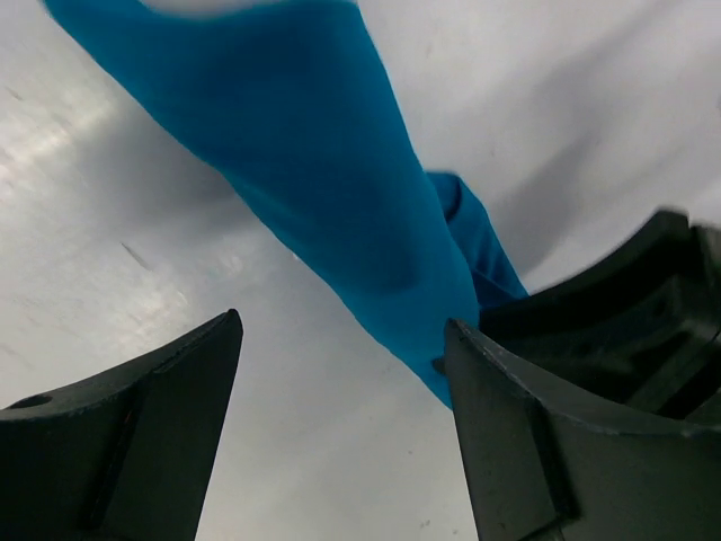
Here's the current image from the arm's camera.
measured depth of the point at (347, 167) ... 17.9 cm
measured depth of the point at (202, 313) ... 21.0 cm
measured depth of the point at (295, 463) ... 26.9 cm
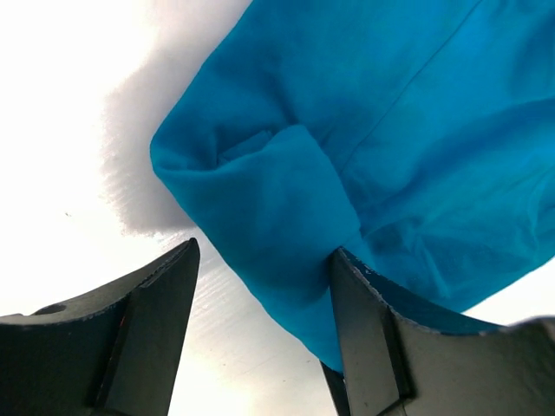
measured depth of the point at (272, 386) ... 23.3 cm
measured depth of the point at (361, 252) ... 16.9 cm
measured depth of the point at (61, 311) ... 7.2 cm
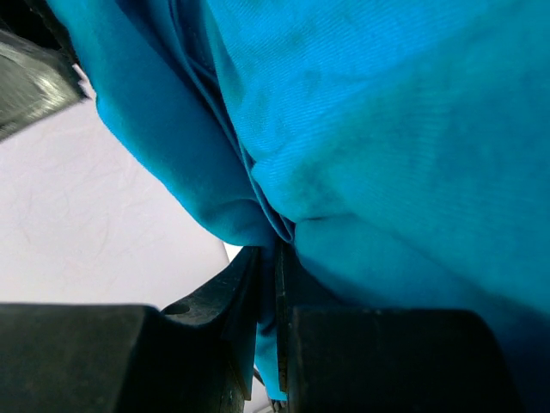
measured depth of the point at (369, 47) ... 6.6 cm
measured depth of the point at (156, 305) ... 55.1 cm
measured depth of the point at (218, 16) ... 10.0 cm
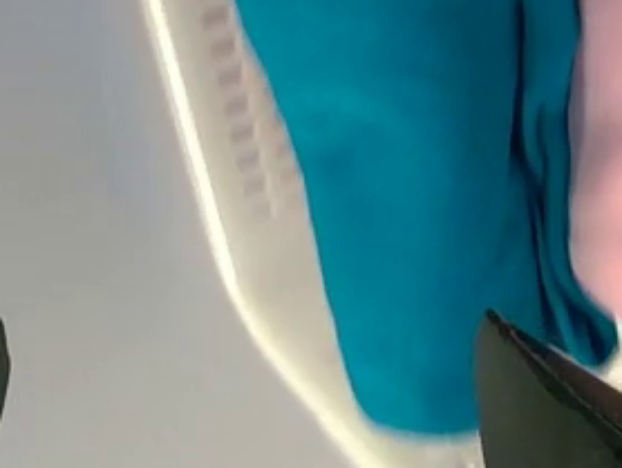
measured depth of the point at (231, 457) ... 38.1 cm
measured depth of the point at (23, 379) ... 30.3 cm
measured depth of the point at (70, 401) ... 31.9 cm
